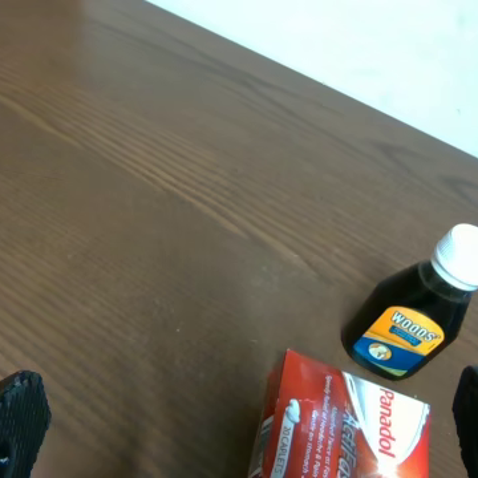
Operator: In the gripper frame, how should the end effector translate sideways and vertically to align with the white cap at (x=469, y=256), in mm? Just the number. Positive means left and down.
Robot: [-114, 29]
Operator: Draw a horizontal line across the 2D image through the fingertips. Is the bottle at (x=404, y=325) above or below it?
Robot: above
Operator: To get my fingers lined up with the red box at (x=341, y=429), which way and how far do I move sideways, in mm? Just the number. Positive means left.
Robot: -50
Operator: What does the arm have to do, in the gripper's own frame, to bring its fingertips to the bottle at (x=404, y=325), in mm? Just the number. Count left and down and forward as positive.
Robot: [-94, 81, 130]
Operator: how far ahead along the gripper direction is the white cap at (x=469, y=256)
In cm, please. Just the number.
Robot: 11.8
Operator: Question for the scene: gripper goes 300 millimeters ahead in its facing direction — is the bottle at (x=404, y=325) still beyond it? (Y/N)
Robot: N
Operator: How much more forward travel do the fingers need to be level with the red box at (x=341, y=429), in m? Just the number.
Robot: 0.079
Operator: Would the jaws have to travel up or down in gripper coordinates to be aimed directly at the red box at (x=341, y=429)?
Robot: down
